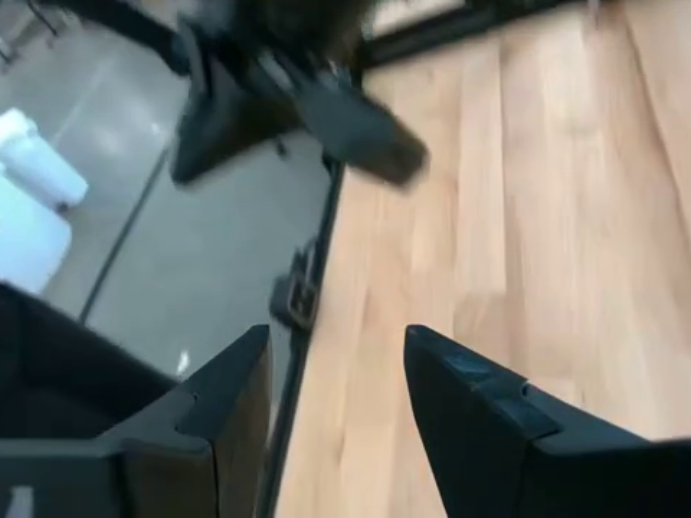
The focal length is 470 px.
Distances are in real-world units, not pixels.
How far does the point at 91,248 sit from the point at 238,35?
2.669 metres

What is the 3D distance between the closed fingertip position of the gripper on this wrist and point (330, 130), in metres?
0.077

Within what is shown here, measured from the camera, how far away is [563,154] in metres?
0.494

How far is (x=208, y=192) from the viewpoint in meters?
2.313

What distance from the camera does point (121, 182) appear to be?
2.790 metres

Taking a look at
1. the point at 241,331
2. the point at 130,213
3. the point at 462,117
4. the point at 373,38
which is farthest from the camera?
the point at 130,213

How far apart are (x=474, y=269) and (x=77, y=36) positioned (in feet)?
19.988

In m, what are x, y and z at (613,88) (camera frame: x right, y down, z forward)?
(0.278, -0.178, 0.516)

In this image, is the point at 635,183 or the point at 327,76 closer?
the point at 327,76

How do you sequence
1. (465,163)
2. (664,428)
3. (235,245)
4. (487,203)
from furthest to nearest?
(235,245), (465,163), (487,203), (664,428)

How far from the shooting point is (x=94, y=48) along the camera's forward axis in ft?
15.389

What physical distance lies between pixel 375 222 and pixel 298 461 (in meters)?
0.271

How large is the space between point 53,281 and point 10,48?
4.013 meters

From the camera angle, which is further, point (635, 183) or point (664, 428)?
point (635, 183)

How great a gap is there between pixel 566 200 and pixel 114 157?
10.460 feet

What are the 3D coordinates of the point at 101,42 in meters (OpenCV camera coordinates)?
(-2.592, -2.303, 4.726)

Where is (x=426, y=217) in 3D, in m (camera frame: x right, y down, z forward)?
(0.086, -0.044, 0.519)

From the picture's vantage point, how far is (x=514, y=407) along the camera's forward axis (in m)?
0.069

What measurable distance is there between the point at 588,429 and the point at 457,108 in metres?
0.585

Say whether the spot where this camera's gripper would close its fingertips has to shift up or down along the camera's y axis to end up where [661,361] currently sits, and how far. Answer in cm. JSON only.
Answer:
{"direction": "down", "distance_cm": 5.5}

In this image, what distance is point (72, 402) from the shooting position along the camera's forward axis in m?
0.792

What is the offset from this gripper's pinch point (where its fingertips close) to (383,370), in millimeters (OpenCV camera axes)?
(34, 83, 325)

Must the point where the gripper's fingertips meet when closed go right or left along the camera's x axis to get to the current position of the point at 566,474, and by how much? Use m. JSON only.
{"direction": "right", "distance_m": 0.026}

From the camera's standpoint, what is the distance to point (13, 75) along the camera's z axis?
198.05 inches

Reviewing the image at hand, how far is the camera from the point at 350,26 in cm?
19.8

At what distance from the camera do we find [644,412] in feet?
1.124

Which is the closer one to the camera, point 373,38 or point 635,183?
point 635,183
